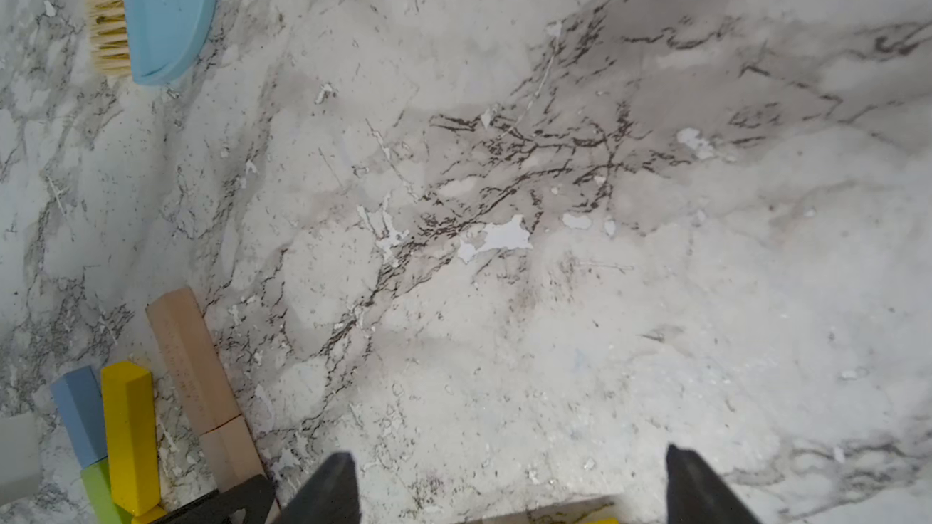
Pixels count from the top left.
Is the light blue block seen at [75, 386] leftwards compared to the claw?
yes
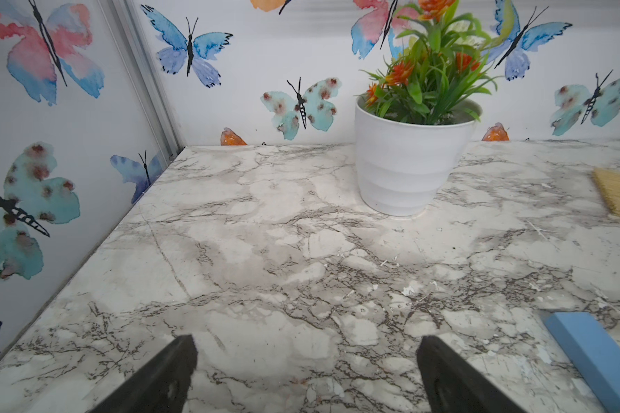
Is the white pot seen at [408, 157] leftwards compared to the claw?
no
